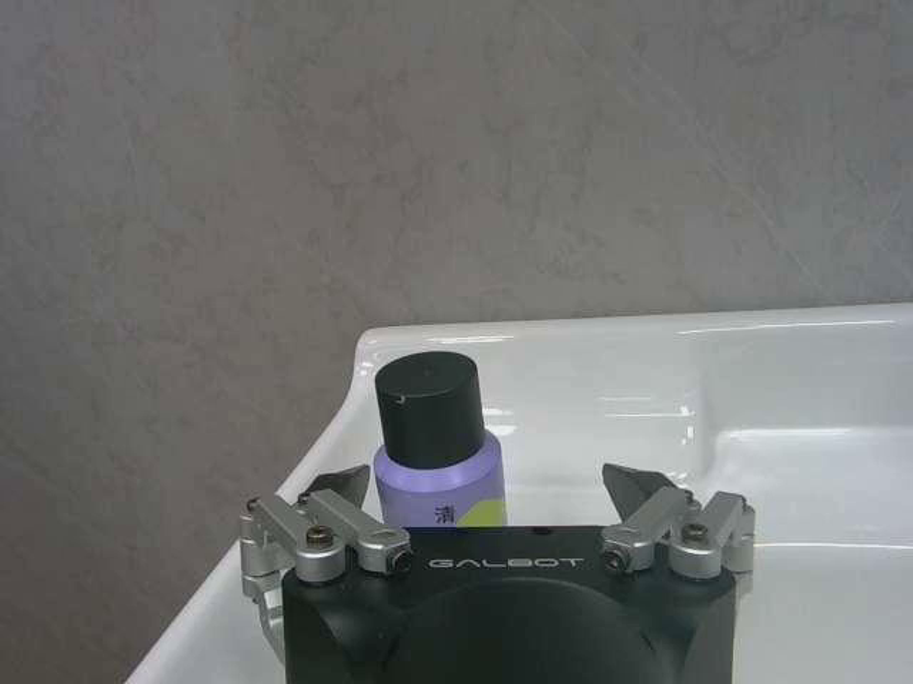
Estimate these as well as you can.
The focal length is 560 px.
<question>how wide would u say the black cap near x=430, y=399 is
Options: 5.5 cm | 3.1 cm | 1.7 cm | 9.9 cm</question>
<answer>3.1 cm</answer>
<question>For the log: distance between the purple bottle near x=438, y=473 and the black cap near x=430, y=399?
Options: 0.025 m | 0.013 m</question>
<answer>0.025 m</answer>
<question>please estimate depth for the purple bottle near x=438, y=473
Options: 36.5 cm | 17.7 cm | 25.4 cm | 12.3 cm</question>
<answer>17.7 cm</answer>
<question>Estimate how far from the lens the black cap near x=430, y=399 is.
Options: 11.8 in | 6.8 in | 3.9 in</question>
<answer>6.8 in</answer>
